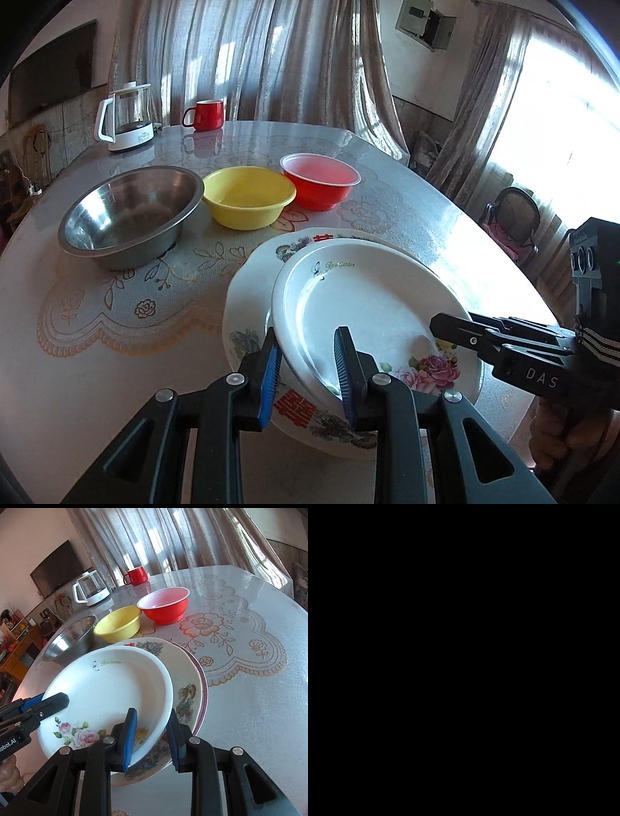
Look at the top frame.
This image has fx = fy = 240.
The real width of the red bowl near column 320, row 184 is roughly 9cm.
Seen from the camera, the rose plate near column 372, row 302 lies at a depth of 17cm.
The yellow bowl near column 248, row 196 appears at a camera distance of 30cm.
